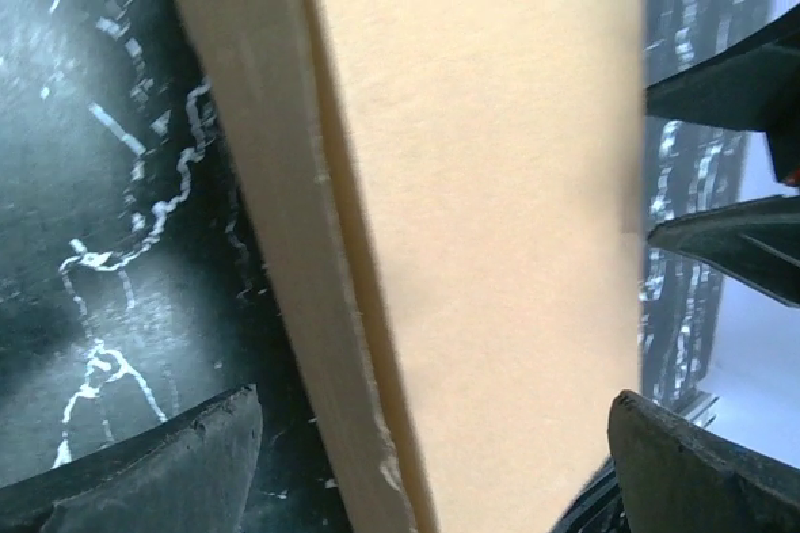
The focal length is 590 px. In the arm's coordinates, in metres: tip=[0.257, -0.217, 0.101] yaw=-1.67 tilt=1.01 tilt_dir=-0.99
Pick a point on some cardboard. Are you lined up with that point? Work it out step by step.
Cardboard: at (430, 121)
Going straight down, the gripper lands at: (235, 332)
Offset right in the image ≈ 0.030 m
Offset up in the image ≈ 0.068 m
Image right, in the arm's axes = (cos(yaw), sin(yaw)) = (cos(-1.67), sin(-1.67)) = (-0.099, -0.995)
Image up, in the arm's axes = (-sin(yaw), cos(yaw)) = (0.995, -0.099)
Move = offset right × image right + offset up × image up = 0.030 × (-0.099, -0.995) + 0.068 × (0.995, -0.099) = (0.065, -0.037) m
Goal = tip + move = (0.257, -0.217) + (0.065, -0.037) = (0.322, -0.254) m
Length of the move = √(0.065² + (-0.037)²) = 0.075 m
Lined up (within 0.02 m)? 0.075 ≥ 0.02, so no
